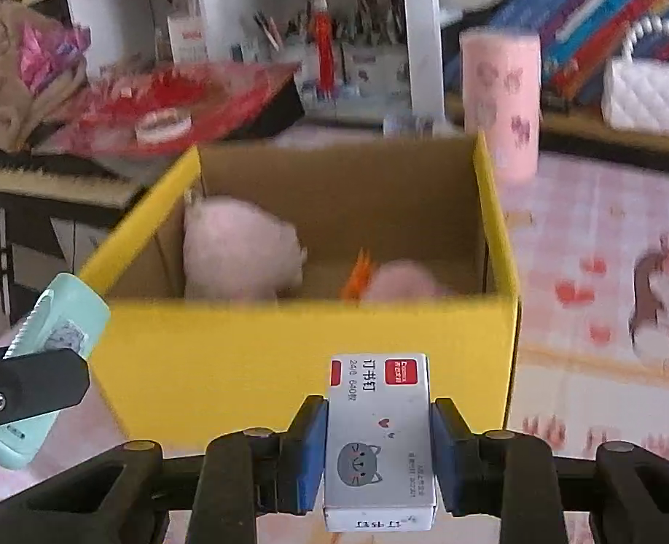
Give the depth of the keyboard piano relative to the camera. Roughly is fine. Answer "skip" if you can't see it.
807 millimeters
Where in the image can you see a staple box? Answer "skip" if you can't see it.
380,443
